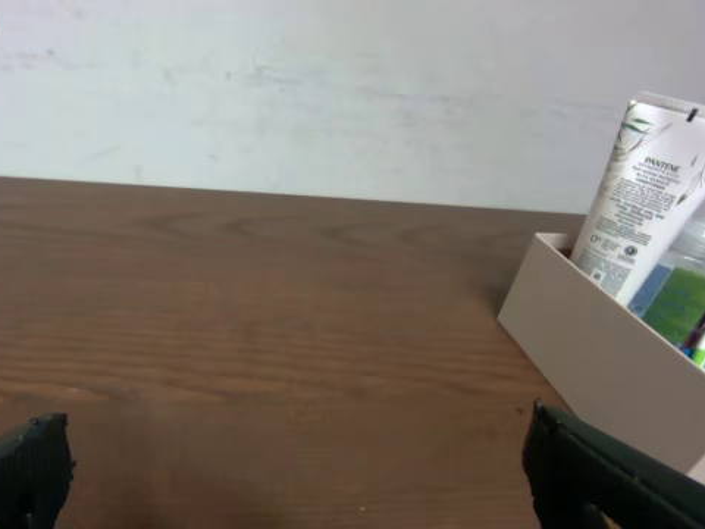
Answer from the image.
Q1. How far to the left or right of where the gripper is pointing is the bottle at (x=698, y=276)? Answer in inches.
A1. Right 12.4 inches.

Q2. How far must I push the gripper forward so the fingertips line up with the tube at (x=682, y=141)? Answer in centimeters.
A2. 25.0 centimeters.

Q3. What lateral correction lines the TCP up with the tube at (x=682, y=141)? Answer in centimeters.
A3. Right 26.3 centimeters.

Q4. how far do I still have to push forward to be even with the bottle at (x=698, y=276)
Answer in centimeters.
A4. 25.2 centimeters.

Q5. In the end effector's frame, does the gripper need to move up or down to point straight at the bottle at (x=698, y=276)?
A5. Down.

